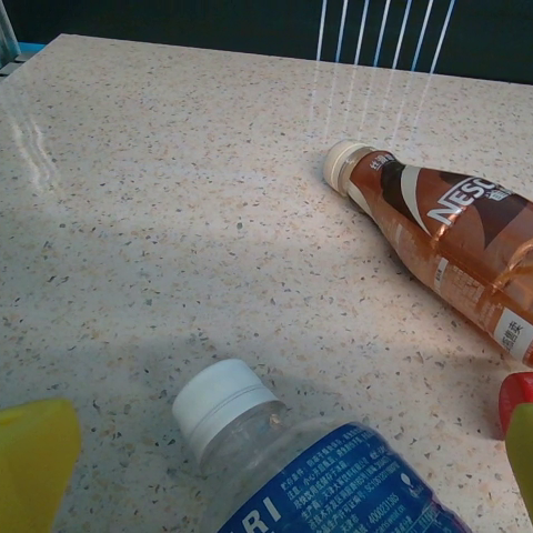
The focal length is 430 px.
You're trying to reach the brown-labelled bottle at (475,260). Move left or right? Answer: Right
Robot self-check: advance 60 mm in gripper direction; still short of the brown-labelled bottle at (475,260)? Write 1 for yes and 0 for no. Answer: 1
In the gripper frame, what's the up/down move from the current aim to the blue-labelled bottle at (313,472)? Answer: Down: 21 mm
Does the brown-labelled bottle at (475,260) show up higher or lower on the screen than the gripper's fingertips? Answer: Higher
